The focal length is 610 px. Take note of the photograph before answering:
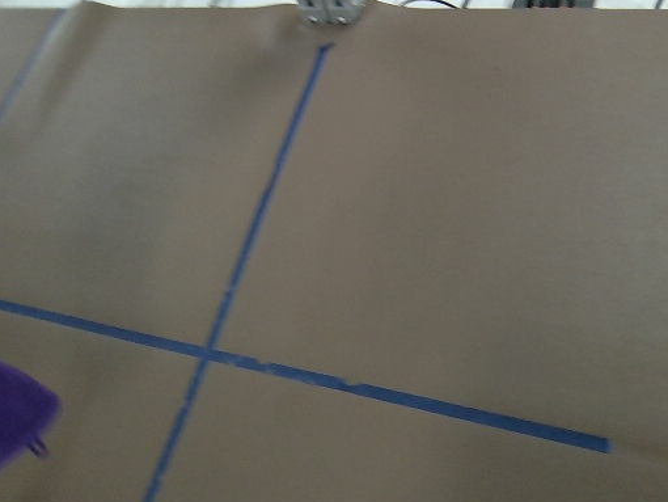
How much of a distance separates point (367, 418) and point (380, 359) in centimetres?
4.7

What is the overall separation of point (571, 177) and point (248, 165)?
30.2 cm

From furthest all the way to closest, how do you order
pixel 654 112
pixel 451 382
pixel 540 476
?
pixel 654 112, pixel 451 382, pixel 540 476

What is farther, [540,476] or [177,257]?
[177,257]

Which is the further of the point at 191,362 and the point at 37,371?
the point at 37,371

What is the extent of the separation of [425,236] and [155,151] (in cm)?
31.2

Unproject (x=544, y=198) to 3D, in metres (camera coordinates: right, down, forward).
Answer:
(0.175, -0.044, 0.497)

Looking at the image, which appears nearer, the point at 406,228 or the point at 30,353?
the point at 406,228

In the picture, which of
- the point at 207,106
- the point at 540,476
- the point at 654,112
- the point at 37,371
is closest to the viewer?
the point at 540,476

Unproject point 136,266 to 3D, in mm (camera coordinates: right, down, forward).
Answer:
(-188, 15, 586)

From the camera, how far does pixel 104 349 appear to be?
55.4cm

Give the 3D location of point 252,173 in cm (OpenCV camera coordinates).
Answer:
(-8.0, -7.6, 59.6)

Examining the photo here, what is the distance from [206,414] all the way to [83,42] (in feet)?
1.71

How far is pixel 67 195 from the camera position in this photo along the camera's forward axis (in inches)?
25.79

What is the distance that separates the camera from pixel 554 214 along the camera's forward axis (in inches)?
19.22

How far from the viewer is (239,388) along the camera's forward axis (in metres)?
0.50

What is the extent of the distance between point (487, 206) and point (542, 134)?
0.276ft

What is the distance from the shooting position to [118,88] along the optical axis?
709 millimetres

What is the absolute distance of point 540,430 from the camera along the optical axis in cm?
42.0

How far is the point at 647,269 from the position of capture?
0.45 metres

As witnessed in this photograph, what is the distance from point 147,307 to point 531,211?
35.0cm

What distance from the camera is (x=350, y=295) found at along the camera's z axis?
1.667 feet

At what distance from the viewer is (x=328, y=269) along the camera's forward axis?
52.5cm
